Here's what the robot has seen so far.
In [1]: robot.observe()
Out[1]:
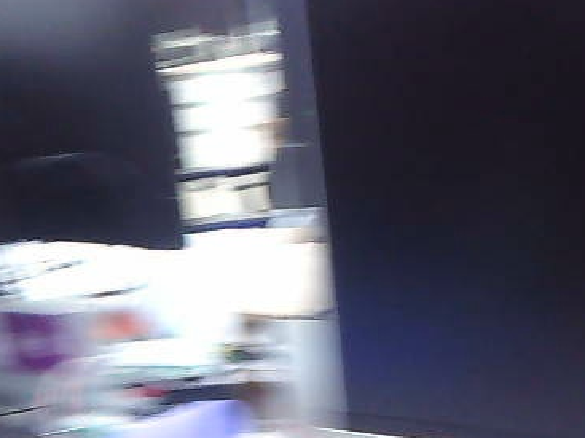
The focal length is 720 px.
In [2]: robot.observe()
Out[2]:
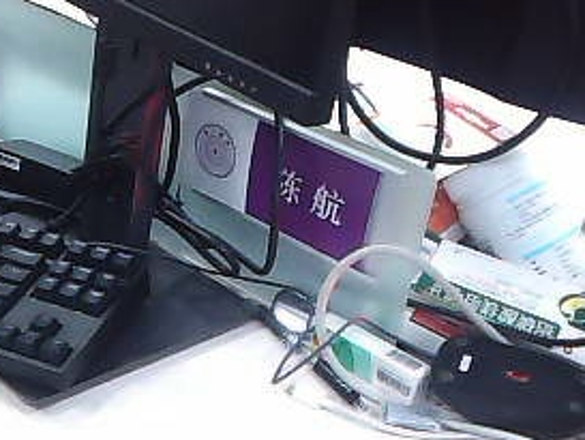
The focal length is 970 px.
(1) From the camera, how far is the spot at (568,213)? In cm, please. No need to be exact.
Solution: The camera is 77 centimetres from the spot at (568,213).
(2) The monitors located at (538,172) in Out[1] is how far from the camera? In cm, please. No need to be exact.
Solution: I'd say 40 centimetres.
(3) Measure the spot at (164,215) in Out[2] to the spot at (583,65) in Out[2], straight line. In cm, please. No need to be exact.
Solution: It's about 32 centimetres.
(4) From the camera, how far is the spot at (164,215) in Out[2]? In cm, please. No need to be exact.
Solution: About 77 centimetres.
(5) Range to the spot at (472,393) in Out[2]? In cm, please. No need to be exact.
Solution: Around 68 centimetres.
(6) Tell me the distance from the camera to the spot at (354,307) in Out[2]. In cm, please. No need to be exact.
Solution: Maybe 73 centimetres.
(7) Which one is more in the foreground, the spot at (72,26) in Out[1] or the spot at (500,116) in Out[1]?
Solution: The spot at (500,116) in Out[1] is nearer the lens.
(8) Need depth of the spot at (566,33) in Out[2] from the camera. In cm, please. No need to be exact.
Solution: Roughly 67 centimetres from the viewpoint.
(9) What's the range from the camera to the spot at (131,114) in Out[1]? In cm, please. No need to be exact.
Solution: Roughly 74 centimetres from the viewpoint.
